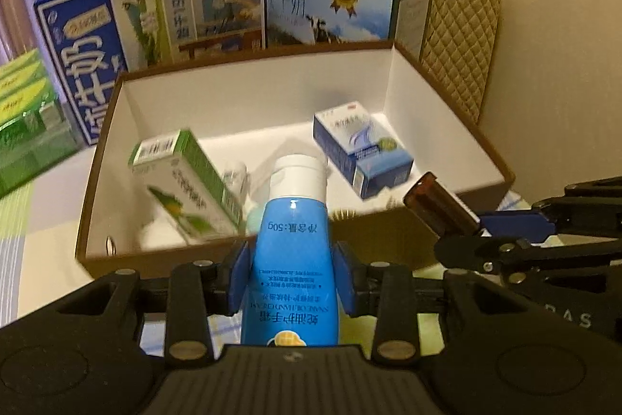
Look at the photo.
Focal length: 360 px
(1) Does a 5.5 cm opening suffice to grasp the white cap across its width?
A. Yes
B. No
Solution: A. Yes
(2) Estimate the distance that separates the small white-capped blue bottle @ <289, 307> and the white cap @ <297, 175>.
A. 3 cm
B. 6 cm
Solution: B. 6 cm
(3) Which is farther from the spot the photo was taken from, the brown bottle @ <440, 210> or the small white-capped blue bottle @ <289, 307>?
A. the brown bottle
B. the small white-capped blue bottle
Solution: A. the brown bottle
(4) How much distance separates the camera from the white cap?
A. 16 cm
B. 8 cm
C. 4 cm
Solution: A. 16 cm
